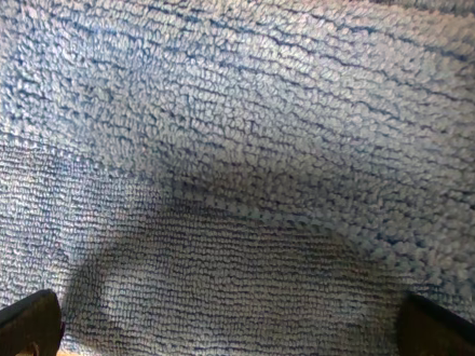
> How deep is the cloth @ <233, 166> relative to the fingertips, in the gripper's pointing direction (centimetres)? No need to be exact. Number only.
2
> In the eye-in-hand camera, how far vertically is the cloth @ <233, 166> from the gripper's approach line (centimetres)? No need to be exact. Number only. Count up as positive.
4
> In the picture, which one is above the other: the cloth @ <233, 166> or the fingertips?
the cloth @ <233, 166>
